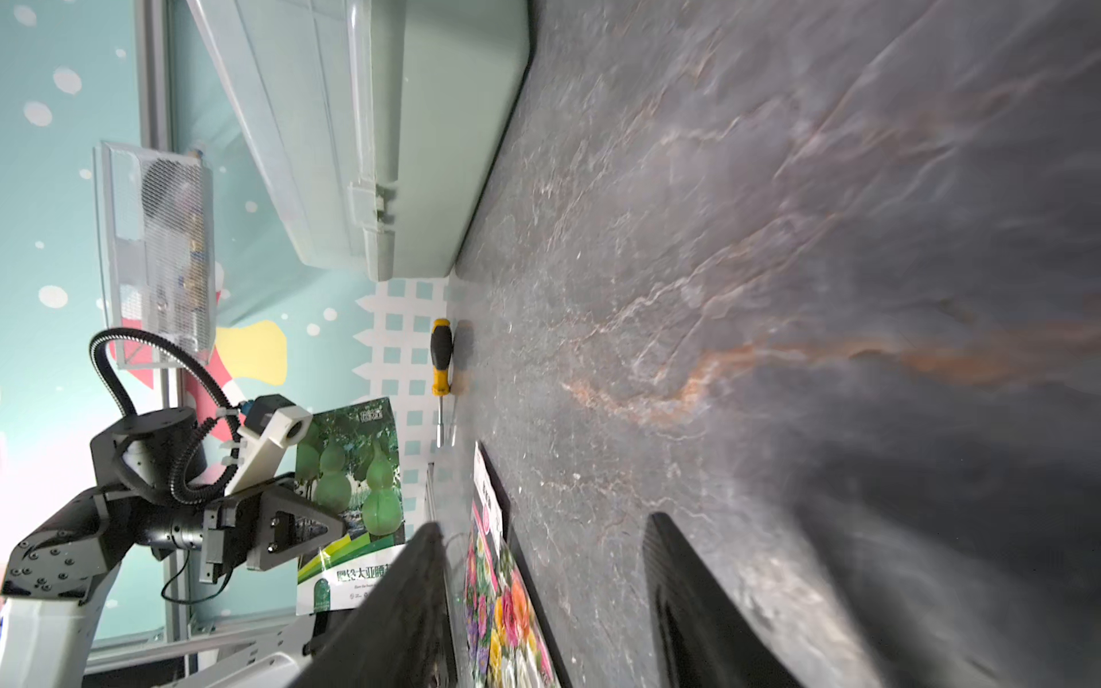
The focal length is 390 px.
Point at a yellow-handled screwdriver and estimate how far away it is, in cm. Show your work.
Location: (441, 328)
Endpoints: (441, 319), (441, 447)
Size in the image = 447 - 319 = 128 px
Real size ≈ 20.1 cm
Distance = focal length · real size / size in the image = 390 · 20.1 / 128 = 61.2 cm
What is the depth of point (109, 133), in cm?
53.5
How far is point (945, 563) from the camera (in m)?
0.07
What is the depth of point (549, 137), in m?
0.25
